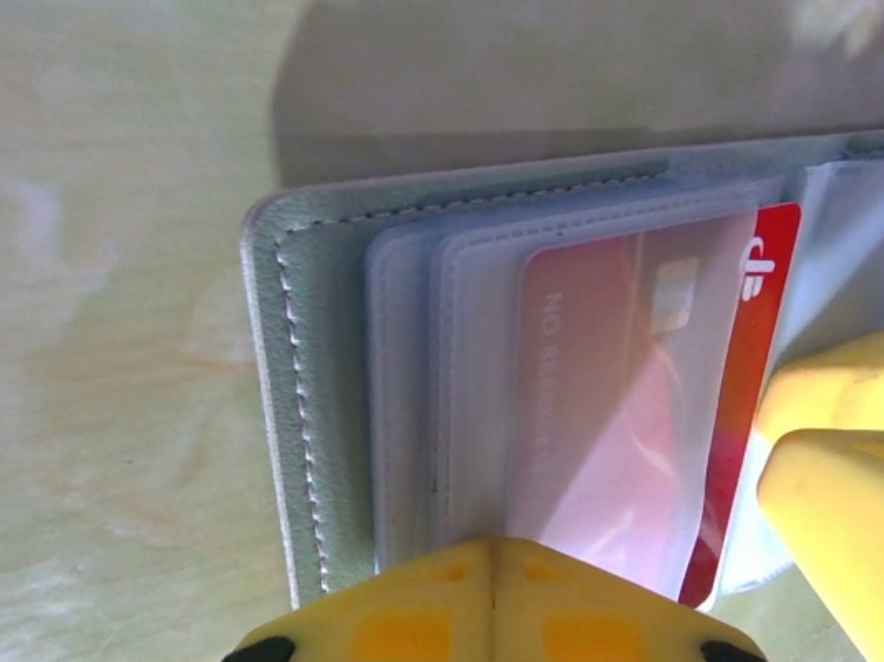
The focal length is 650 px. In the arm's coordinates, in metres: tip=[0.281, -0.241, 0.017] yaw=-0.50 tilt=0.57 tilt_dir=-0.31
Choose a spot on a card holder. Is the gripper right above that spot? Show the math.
Card holder: pixel (307, 238)
Spot straight below the gripper: (493, 531)
Offset right in the image: about -0.022 m
Offset up in the image: about 0.046 m
Image right, in the arm's axes = (cos(yaw), sin(yaw)) = (cos(-0.50), sin(-0.50)) = (0.878, -0.479)
Image up, in the arm's axes = (-sin(yaw), cos(yaw)) = (0.479, 0.878)
Move = offset right * image right + offset up * image up = -0.022 * (0.878, -0.479) + 0.046 * (0.479, 0.878) = (0.003, 0.051) m
Goal = tip + move = (0.281, -0.241) + (0.003, 0.051) = (0.284, -0.190) m
Distance to move = sqrt(0.003^2 + 0.051^2) = 0.051 m
Lined up (within 0.02 m)? 0.051 >= 0.02, so no
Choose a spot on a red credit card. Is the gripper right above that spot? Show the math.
Red credit card: pixel (768, 262)
Spot straight below the gripper: (493, 531)
Offset right in the image: about 0.049 m
Offset up in the image: about 0.033 m
Image right, in the arm's axes = (cos(yaw), sin(yaw)) = (cos(-0.50), sin(-0.50)) = (0.878, -0.479)
Image up, in the arm's axes = (-sin(yaw), cos(yaw)) = (0.479, 0.878)
Move = offset right * image right + offset up * image up = 0.049 * (0.878, -0.479) + 0.033 * (0.479, 0.878) = (0.059, 0.006) m
Goal = tip + move = (0.281, -0.241) + (0.059, 0.006) = (0.340, -0.235) m
Distance to move = sqrt(0.059^2 + 0.006^2) = 0.059 m
Lined up (within 0.02 m)? 0.059 >= 0.02, so no
